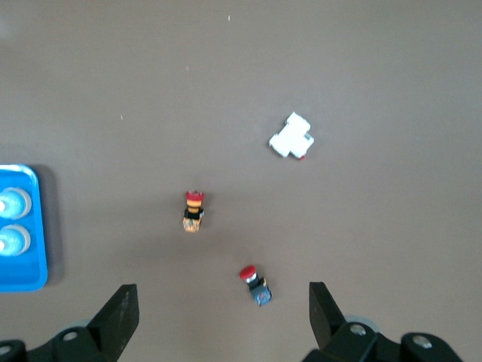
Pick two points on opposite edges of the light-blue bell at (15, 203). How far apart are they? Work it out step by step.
Actual size ≈ 6.3 cm
Edges: (15, 188), (15, 219)
Size in pixels = 219 - 188 = 31 px
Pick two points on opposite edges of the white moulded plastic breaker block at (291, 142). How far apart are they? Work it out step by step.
Actual size ≈ 7.7 cm
Edges: (281, 154), (307, 123)
Size in pixels = sqrt((307 - 281)^2 + (154 - 123)^2) = 40 px
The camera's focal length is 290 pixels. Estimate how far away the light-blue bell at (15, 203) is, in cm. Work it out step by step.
Distance from the camera = focal length * actual size / size in pixels = 290 * 6.3 / 31 = 58.9 cm
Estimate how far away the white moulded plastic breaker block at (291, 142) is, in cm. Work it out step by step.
Distance from the camera = focal length * actual size / size in pixels = 290 * 7.7 / 40 = 55.8 cm
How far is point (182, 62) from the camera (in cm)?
58.2
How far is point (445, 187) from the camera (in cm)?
59.5
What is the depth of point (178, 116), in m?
0.593
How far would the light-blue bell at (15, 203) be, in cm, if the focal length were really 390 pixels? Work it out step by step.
Distance from the camera = focal length * actual size / size in pixels = 390 * 6.3 / 31 = 79.3 cm
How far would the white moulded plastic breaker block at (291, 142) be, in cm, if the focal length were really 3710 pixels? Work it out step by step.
Distance from the camera = focal length * actual size / size in pixels = 3710 * 7.7 / 40 = 714.2 cm
